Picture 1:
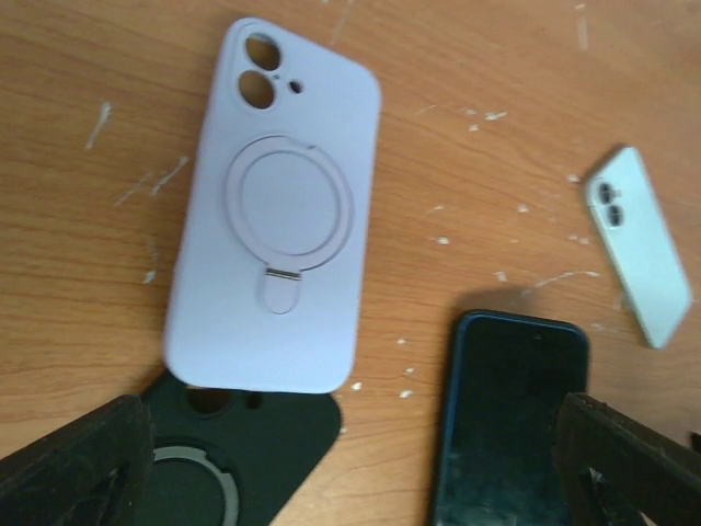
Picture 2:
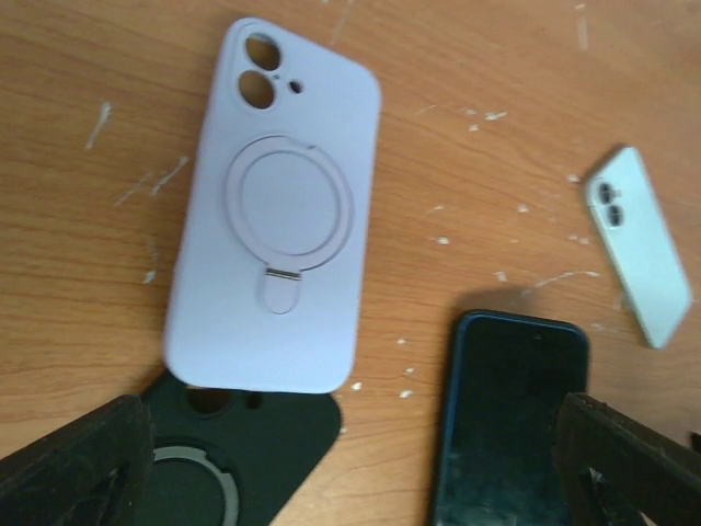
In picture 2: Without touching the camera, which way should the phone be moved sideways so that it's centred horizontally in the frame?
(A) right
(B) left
(B) left
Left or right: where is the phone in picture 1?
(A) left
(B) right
(B) right
